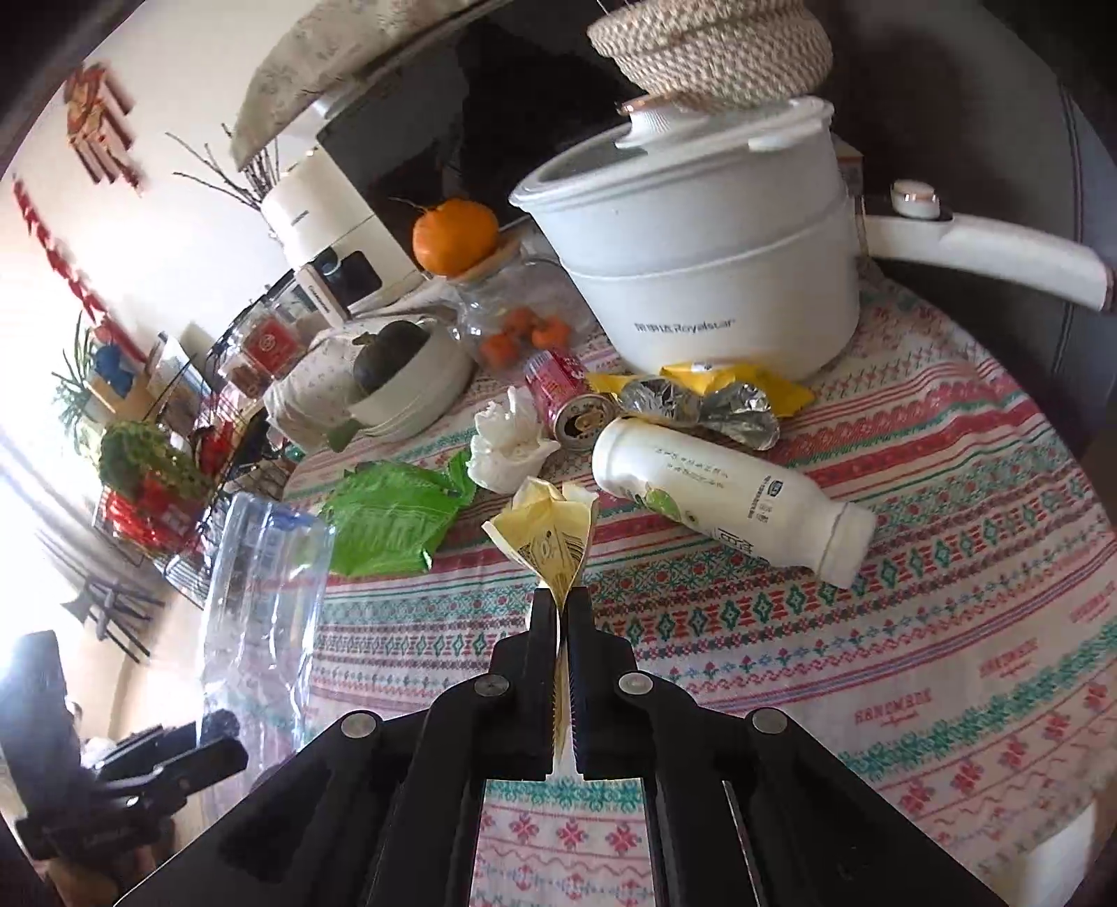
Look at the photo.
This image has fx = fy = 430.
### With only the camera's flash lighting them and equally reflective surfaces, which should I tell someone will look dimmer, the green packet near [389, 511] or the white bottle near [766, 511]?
The green packet

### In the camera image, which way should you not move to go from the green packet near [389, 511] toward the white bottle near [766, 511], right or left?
Left

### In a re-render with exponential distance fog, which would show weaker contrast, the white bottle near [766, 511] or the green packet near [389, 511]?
The green packet

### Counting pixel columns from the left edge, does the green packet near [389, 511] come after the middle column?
No

